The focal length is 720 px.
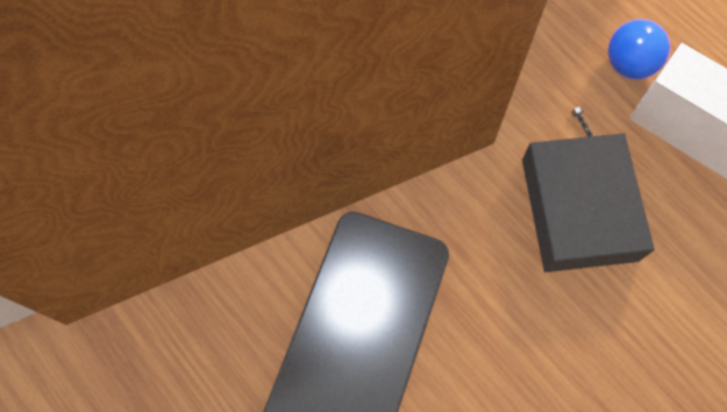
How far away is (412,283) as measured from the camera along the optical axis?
0.440 m

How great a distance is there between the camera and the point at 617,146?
0.446 m

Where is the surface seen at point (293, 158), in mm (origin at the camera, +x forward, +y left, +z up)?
(367, 35, 24)

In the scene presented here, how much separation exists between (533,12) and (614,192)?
151mm

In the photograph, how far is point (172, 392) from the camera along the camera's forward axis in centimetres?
42.9

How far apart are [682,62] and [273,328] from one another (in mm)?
301

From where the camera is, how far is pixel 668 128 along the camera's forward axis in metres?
0.465

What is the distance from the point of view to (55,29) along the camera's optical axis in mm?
216

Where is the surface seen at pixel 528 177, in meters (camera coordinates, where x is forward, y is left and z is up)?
(0.460, -0.107, 0.018)

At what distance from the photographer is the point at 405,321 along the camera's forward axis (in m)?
0.432

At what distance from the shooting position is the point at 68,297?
15.95 inches

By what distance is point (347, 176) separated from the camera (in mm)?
419

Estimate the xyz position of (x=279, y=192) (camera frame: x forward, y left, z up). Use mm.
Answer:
(399, 46, 7)

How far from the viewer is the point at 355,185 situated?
0.439 metres
